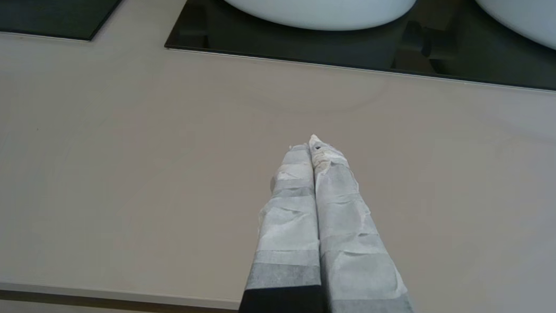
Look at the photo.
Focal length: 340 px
How far back is the spot at (x=504, y=113) relative to the spot at (x=190, y=148), as seen by the camera? Measure in centimeters. A rough figure will do. -> Approx. 4 cm.
i need the depth for the desk at pixel (x=103, y=163)
Measure in centimeters. A rough figure will do. -> Approx. 27 cm.
Work out how far the spot at (x=219, y=264) is from the spot at (x=137, y=216). Measure in centimeters. A rough figure will do. -> Approx. 7 cm.
Give me the range from the camera to the spot at (x=219, y=264). Measure in centimeters. A rough figure will do. -> Approx. 22 cm.
Camera distance of the spot at (x=137, y=216)? Measure in centimeters. A rough figure will do. -> Approx. 24 cm.
the depth at the spot at (x=243, y=172)? Measure in centimeters. A rough figure will do. -> Approx. 27 cm.
In the actual world, the spot at (x=117, y=153) is how far from the spot at (x=504, y=113)? Measure in centimeters. A rough figure will do. -> Approx. 35 cm.
